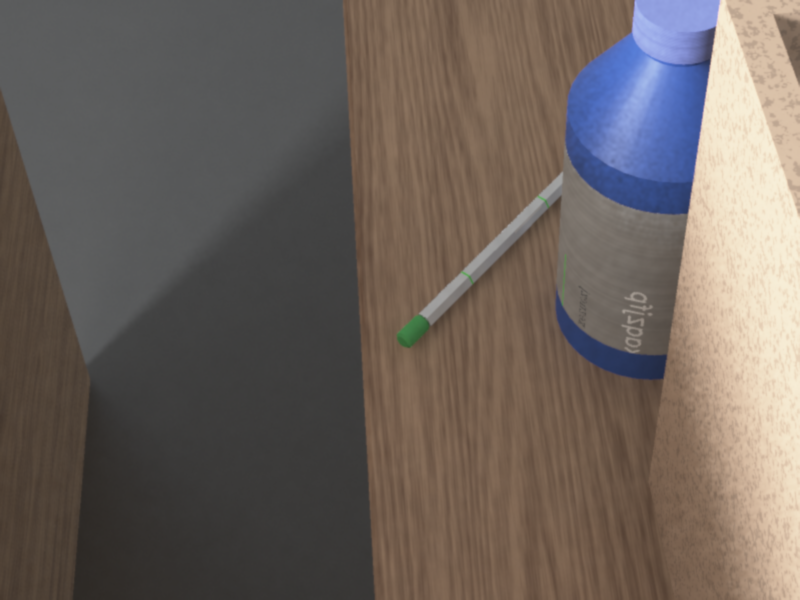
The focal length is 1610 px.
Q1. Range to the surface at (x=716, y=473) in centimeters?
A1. ~45.5 cm

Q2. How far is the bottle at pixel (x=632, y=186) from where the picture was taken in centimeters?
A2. ~52.1 cm

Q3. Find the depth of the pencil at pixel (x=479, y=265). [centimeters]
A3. ~62.4 cm

